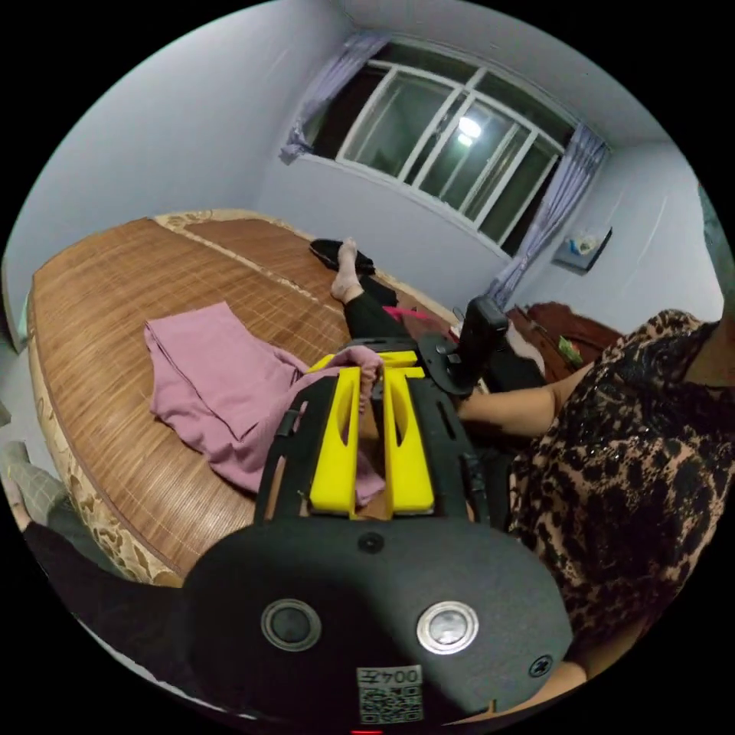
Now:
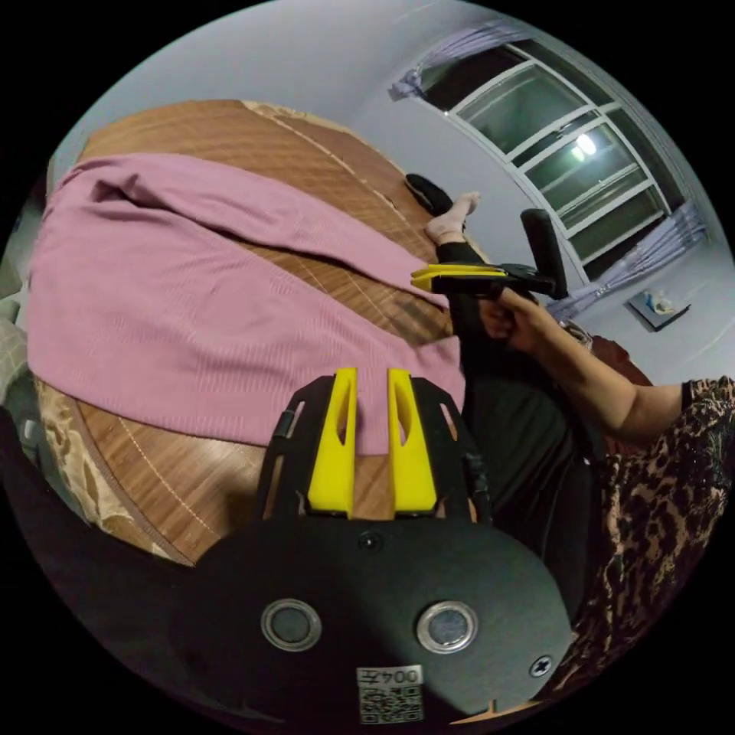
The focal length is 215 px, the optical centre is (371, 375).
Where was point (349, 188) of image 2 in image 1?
[256, 290]
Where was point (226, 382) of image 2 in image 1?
[206, 480]
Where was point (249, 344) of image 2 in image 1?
[212, 454]
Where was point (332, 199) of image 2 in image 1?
[243, 310]
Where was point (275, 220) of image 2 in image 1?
[203, 355]
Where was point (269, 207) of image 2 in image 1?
[196, 344]
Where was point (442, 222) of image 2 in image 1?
[339, 282]
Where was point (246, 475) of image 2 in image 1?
[232, 530]
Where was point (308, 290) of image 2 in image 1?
[239, 403]
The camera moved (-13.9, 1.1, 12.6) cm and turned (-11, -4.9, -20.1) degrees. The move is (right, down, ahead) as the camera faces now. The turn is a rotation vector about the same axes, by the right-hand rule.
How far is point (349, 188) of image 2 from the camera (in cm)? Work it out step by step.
In image 1: (256, 290)
Lens distortion: too large to triangulate
Depth by eye ≈ 49.0 cm
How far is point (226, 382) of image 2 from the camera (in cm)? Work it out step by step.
In image 1: (206, 480)
Lens distortion: too large to triangulate
Depth by eye ≈ 19.0 cm
